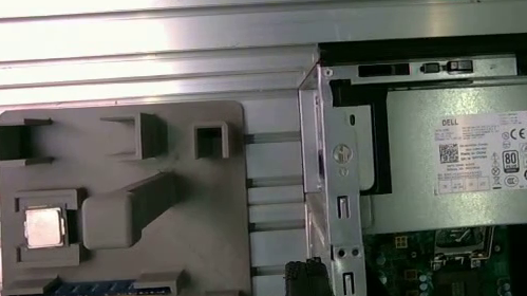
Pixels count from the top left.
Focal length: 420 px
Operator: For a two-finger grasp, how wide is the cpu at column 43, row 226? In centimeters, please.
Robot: 3.4 cm
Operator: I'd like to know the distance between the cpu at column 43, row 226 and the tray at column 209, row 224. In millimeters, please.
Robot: 141 mm
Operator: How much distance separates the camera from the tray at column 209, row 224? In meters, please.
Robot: 0.373 m
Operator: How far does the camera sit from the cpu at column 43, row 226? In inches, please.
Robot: 14.0 in
